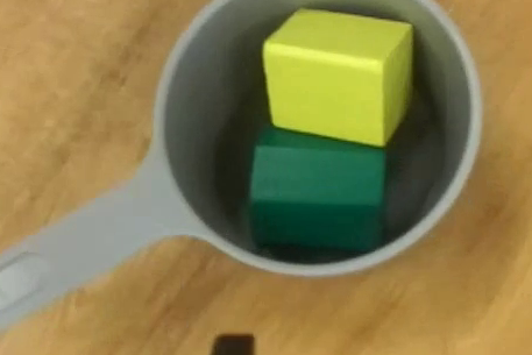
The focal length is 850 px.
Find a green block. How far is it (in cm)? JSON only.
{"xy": [316, 174], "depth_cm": 24.0}
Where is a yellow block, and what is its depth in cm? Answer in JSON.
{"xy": [337, 57], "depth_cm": 22.3}
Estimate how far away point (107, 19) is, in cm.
29.7
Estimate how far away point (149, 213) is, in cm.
22.5
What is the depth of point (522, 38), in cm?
28.1
